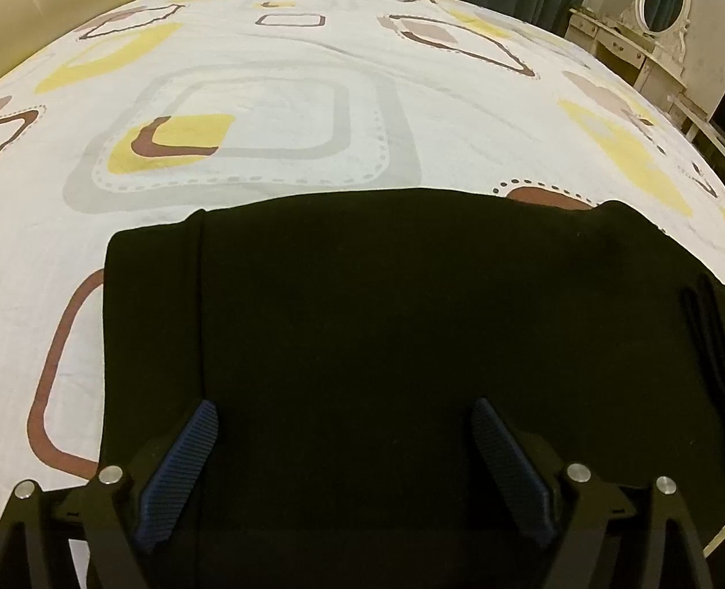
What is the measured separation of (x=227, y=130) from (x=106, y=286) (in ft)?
0.435

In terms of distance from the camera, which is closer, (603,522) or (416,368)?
(603,522)

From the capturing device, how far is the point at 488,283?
0.140 meters

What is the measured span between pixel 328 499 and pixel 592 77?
93.5cm

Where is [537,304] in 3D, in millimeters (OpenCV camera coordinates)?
(78, 4, 144)

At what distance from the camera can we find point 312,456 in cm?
9.7

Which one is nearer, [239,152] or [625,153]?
[239,152]

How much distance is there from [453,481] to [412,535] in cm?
2.1

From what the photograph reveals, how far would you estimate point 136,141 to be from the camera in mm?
180

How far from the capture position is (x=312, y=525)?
0.285ft

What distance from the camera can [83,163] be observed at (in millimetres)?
163

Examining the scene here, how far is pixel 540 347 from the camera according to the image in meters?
0.134

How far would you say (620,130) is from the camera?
371mm

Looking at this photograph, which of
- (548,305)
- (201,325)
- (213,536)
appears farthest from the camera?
(548,305)

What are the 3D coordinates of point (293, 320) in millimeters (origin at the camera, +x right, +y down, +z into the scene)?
(-23, 9, 116)

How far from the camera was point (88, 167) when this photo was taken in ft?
0.532

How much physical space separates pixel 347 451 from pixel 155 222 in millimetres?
134

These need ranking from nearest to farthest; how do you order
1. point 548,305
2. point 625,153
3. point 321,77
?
point 548,305, point 321,77, point 625,153

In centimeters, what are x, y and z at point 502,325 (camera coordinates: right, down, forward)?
(5.6, 1.2, 13.3)

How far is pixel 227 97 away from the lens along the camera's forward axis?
0.221 meters

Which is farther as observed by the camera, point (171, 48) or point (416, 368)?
point (171, 48)

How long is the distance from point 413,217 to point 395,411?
82 mm

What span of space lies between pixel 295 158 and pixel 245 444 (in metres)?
0.150
